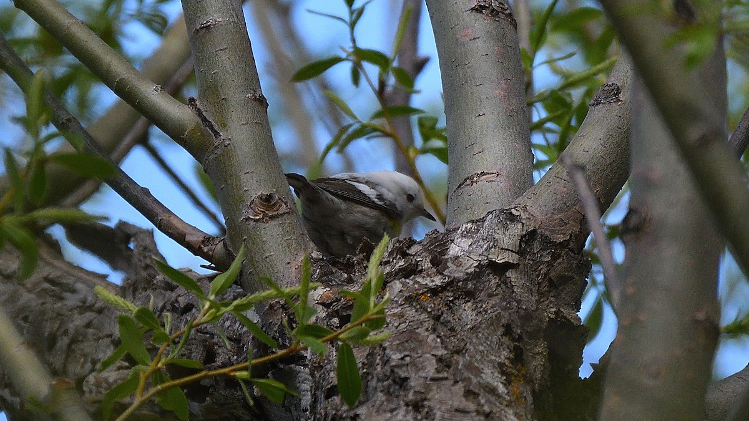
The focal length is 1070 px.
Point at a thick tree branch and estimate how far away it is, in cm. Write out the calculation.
Position in the image: (592, 154)
Endpoints: (550, 231), (630, 62)
Size in pixels = √((630 − 550)² + (231 − 62)²) = 187 px
True size ≈ 16.0 cm
Depth = focal length × true size ÷ size in pixels = 1070 × 16.0 ÷ 187 = 91.6 cm
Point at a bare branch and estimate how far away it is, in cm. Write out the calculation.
Position in the image: (594, 224)
Endpoints: (567, 154), (618, 304)
Size in pixels = √((618 − 567)² + (304 − 154)²) = 158 px
True size ≈ 9.8 cm
Depth = focal length × true size ÷ size in pixels = 1070 × 9.8 ÷ 158 = 66.4 cm
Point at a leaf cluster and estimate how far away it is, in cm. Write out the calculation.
Position in the image: (213, 310)
Endpoints: (100, 364), (383, 312)
Size in pixels = √((383 − 100)² + (364 − 312)²) = 288 px
True size ≈ 19.4 cm
Depth = focal length × true size ÷ size in pixels = 1070 × 19.4 ÷ 288 = 72.1 cm
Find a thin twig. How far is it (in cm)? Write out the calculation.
Position in the image: (236, 366)
Endpoints: (115, 420), (381, 317)
Size in pixels = √((381 − 115)² + (420 − 317)²) = 285 px
True size ≈ 19.1 cm
Depth = focal length × true size ÷ size in pixels = 1070 × 19.1 ÷ 285 = 71.7 cm
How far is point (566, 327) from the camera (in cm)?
86.9
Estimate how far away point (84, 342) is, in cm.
108.5
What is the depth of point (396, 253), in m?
0.887
